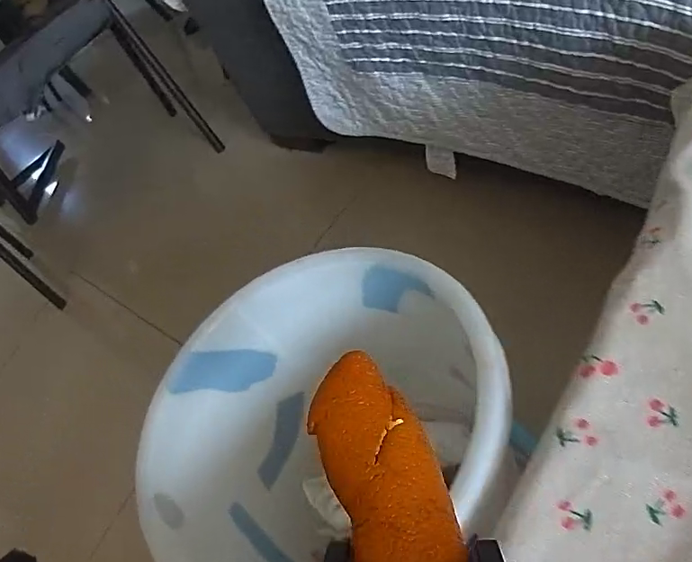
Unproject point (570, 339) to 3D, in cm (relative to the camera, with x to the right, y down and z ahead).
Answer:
(23.0, 5.4, 53.9)

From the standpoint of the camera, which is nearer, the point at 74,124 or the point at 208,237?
the point at 208,237

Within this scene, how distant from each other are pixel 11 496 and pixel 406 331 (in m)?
0.81

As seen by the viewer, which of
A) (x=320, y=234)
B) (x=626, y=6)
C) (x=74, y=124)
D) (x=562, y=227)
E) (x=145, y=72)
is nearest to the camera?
(x=626, y=6)

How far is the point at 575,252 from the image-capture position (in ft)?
1.98

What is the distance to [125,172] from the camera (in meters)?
1.26

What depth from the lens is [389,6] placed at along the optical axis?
528 millimetres

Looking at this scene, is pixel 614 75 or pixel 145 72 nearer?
pixel 614 75

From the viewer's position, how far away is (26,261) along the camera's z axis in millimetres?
1248

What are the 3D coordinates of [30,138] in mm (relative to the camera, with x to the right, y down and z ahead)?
(-1333, -682, 2045)

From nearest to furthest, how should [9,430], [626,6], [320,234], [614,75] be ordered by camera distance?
[626,6], [614,75], [320,234], [9,430]

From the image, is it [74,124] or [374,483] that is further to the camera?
[74,124]

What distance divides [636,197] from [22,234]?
1.48 m

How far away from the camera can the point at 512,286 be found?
609mm

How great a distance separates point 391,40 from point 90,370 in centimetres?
67.2

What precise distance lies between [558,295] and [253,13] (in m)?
0.53

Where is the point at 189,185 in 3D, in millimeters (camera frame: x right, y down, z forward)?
(-308, -198, 1062)

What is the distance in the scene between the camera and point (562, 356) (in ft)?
1.74

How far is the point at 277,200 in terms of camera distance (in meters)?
0.90

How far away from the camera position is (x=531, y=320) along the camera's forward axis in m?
0.57

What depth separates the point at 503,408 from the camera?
0.640 ft

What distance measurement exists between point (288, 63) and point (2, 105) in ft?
1.59

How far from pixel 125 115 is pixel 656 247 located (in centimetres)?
164.6
